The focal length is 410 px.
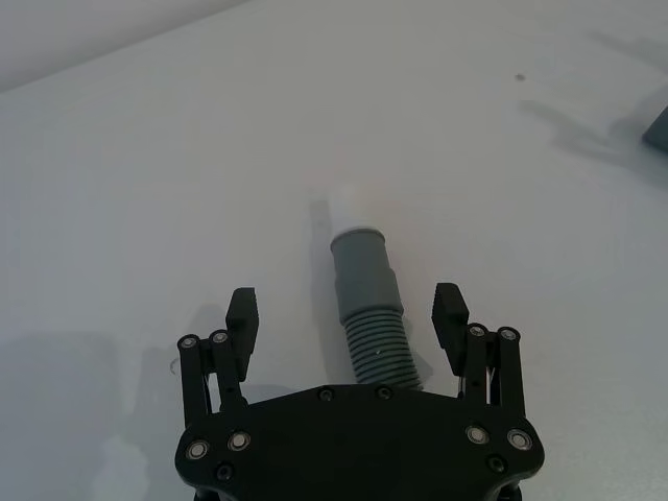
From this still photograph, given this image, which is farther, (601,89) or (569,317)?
(601,89)

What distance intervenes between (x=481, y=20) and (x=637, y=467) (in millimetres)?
270

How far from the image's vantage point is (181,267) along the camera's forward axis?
200 mm

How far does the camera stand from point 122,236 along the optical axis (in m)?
0.208

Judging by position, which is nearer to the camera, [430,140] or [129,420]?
[129,420]

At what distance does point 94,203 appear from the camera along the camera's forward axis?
0.218m

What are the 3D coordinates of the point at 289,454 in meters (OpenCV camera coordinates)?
(-0.010, 0.044, 0.089)

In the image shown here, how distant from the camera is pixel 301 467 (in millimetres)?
86

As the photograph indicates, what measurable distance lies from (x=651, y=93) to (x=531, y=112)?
8.8 cm

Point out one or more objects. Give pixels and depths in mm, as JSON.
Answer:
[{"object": "table", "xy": [157, 209], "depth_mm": 215}]

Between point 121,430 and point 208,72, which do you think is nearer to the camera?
point 121,430

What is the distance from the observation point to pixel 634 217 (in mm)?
211

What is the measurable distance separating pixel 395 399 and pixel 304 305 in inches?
3.72

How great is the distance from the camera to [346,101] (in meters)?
0.242

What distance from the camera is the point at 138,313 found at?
189 millimetres

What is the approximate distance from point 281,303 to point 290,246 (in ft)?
0.098

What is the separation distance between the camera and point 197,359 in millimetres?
134

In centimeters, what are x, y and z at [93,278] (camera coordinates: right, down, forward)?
(-11.6, 1.3, 19.8)
